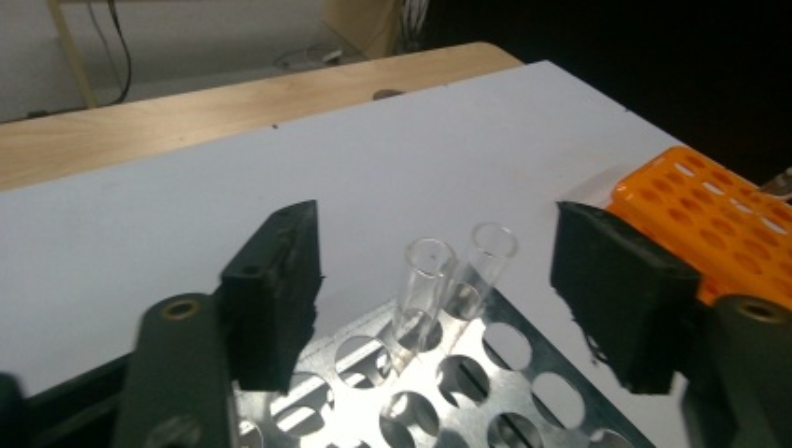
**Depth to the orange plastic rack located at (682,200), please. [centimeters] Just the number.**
28.7

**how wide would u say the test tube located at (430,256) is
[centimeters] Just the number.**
1.3

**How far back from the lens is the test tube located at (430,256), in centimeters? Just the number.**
12.1

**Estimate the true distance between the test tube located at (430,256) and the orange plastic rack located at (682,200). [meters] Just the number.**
0.257

